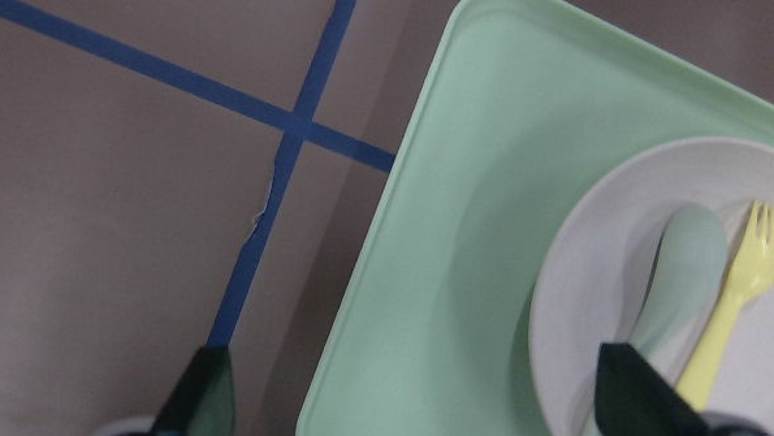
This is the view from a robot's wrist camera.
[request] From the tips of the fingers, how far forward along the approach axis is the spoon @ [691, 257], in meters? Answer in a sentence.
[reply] The axial distance from the jaws to the spoon @ [691, 257] is 0.141m.
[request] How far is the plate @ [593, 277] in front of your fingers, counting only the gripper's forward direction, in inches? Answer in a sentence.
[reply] For the fingertips to be even with the plate @ [593, 277], the arm must advance 5.6in.
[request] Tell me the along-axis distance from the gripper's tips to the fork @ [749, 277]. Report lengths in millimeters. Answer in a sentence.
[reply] The forward distance from the fingertips along the tool axis to the fork @ [749, 277] is 151mm.
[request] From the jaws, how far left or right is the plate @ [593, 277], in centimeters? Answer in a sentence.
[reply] To line the gripper up with the plate @ [593, 277], it needs to move 9.6cm right.
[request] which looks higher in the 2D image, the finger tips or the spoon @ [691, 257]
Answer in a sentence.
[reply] In the 2D image, the spoon @ [691, 257] appears higher than the finger tips.
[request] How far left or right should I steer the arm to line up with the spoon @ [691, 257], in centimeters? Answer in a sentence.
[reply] I need to move sideways to line up with the spoon @ [691, 257], and the move is 14.3cm right.
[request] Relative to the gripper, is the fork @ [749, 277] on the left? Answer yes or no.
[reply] no
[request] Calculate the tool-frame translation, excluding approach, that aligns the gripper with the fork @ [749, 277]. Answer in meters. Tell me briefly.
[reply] Move 0.178m right and 0.023m down.
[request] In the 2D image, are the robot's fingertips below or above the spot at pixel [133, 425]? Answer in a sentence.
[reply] In the 2D image, the robot's fingertips are above the spot at pixel [133, 425].
